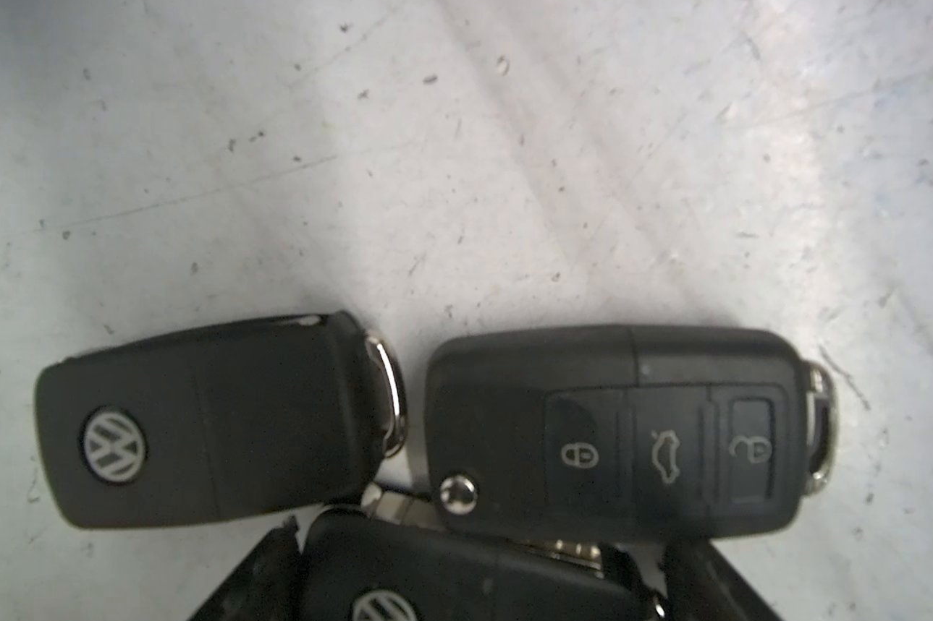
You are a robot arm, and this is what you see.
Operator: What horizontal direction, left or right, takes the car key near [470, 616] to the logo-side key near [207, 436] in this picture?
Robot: Left
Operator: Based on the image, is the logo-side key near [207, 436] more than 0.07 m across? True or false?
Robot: False
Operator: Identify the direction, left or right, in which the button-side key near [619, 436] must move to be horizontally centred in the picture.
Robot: Left
